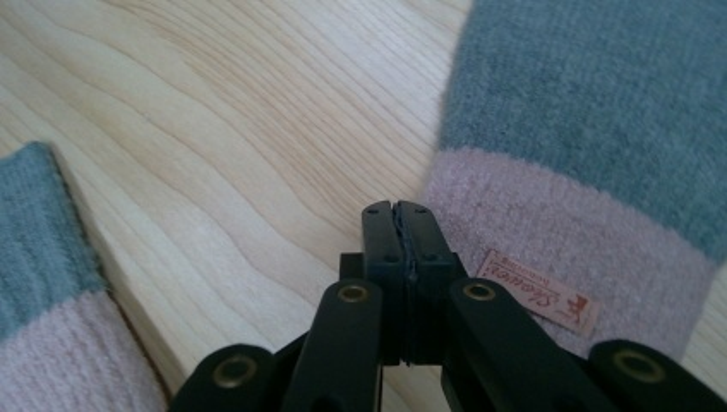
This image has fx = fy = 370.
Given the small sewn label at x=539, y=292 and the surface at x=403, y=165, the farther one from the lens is the surface at x=403, y=165.
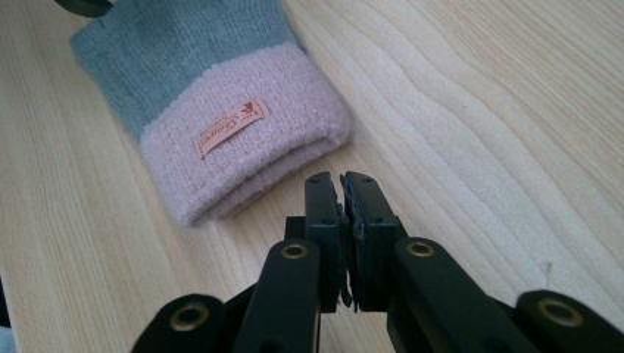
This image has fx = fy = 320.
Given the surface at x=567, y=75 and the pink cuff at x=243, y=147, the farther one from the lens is the surface at x=567, y=75.
